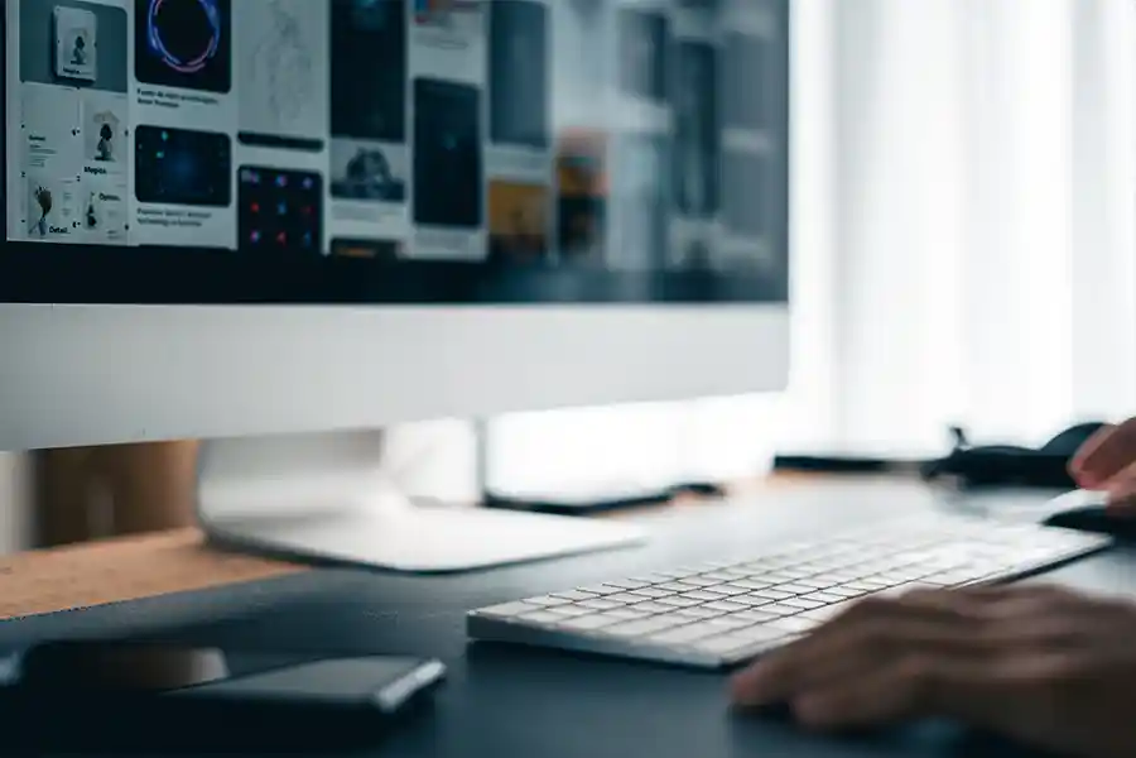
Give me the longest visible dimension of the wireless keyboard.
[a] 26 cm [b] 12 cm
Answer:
a
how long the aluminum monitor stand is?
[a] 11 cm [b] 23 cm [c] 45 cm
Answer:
b
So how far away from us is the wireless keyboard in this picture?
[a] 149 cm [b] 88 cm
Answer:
b
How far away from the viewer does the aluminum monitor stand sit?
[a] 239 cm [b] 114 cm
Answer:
b
